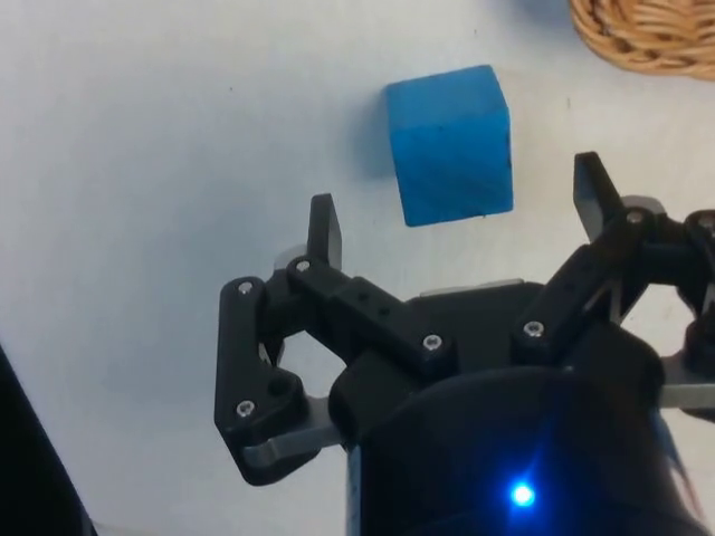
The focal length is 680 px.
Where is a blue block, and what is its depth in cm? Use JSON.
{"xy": [449, 144], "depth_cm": 28.1}
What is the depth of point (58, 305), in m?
0.400
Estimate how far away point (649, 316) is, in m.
0.403
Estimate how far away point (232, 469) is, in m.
0.495
